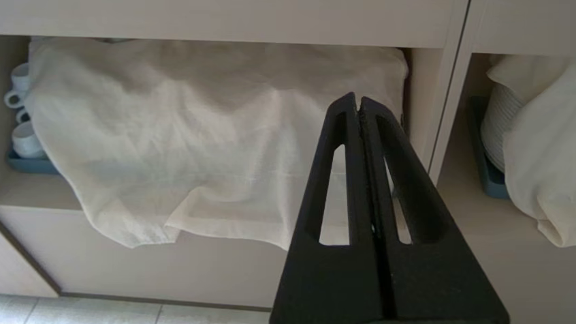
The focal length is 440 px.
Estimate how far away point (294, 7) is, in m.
0.491
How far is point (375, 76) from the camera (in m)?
0.770
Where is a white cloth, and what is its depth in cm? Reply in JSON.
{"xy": [178, 123], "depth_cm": 76.7}
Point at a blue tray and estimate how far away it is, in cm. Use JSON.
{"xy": [493, 183], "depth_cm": 81.8}
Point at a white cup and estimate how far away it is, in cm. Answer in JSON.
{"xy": [27, 145], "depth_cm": 85.4}
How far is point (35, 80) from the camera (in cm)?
82.2
